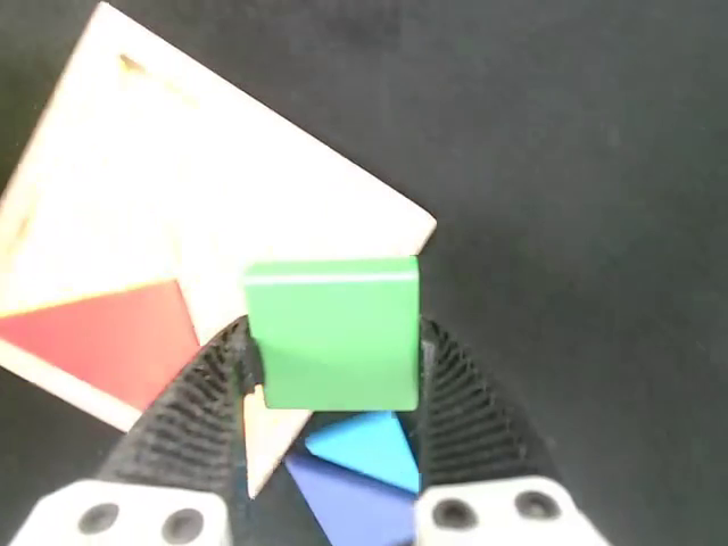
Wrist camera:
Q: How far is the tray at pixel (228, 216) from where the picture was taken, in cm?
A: 17
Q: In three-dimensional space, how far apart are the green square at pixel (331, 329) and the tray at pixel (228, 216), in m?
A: 0.07
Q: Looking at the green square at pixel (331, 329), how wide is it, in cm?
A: 4
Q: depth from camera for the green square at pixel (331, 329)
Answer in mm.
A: 117
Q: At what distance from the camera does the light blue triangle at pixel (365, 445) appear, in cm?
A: 19
